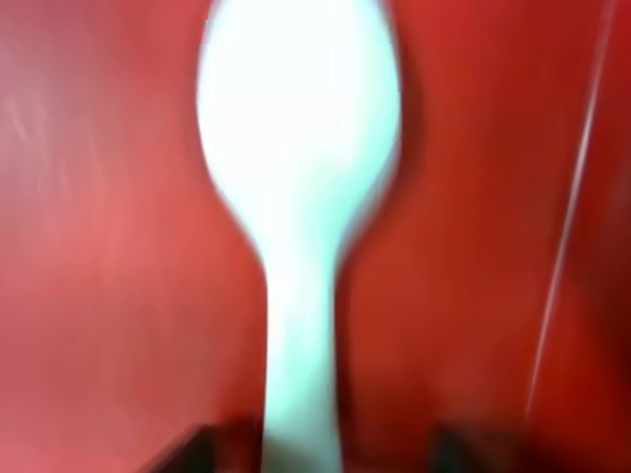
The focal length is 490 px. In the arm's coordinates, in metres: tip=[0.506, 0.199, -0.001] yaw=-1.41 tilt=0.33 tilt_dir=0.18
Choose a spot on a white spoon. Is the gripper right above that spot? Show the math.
White spoon: pixel (296, 76)
Going straight down, the gripper lands at: (323, 443)
Offset right in the image ≈ -0.005 m
Offset up in the image ≈ 0.070 m
Image right, in the arm's axes = (cos(yaw), sin(yaw)) = (cos(-1.41), sin(-1.41)) = (0.160, -0.987)
Image up, in the arm's axes = (-sin(yaw), cos(yaw)) = (0.987, 0.160)
Move = offset right × image right + offset up × image up = -0.005 × (0.160, -0.987) + 0.070 × (0.987, 0.160) = (0.068, 0.016) m
New position = tip + move = (0.506, 0.199) + (0.068, 0.016) = (0.574, 0.215) m
Length of the move = √(0.068² + 0.016²) = 0.070 m
Lined up (within 0.02 m)? 0.070 ≥ 0.02, so no
